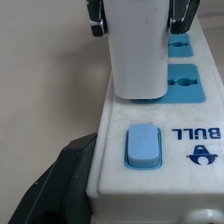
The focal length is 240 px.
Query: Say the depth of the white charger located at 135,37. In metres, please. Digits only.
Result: 0.083
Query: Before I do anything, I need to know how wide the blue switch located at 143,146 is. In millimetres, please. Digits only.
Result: 11
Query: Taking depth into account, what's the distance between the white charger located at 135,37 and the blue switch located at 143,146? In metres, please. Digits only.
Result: 0.038
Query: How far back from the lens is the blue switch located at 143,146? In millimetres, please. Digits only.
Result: 83
